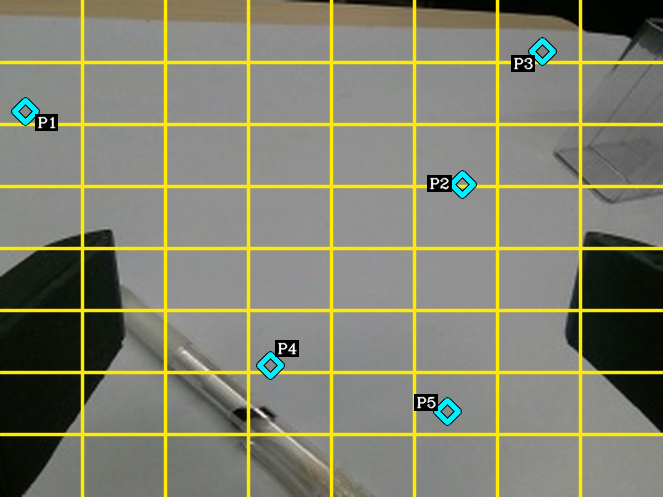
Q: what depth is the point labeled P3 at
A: 50.7 centimeters
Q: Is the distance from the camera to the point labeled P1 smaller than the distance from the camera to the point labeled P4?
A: nope
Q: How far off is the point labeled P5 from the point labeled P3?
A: 44.6 centimeters
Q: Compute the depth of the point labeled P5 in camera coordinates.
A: 19.9 centimeters
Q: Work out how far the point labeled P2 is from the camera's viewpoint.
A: 30.9 centimeters
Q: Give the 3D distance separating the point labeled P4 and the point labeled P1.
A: 20.2 centimeters
